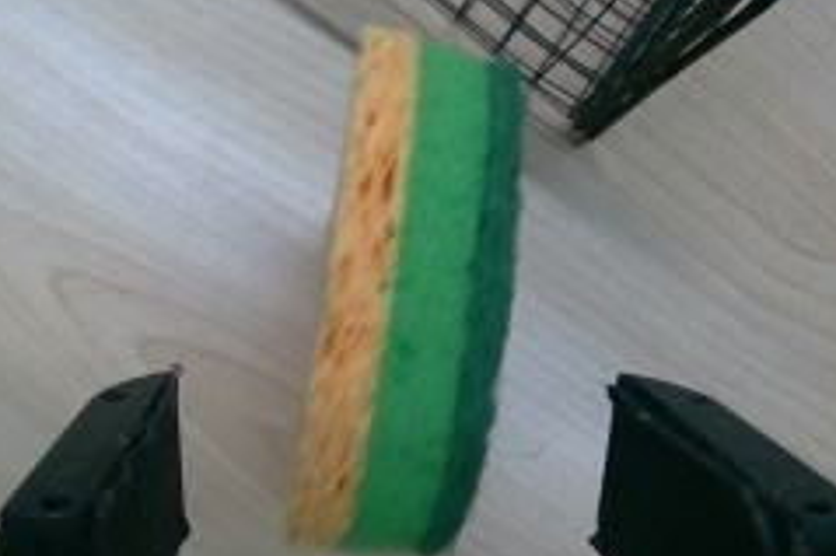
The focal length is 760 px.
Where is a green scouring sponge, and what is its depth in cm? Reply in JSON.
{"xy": [414, 333], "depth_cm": 10.1}
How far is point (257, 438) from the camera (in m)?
0.20
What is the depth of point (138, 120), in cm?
19.8
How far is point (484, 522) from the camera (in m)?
0.20
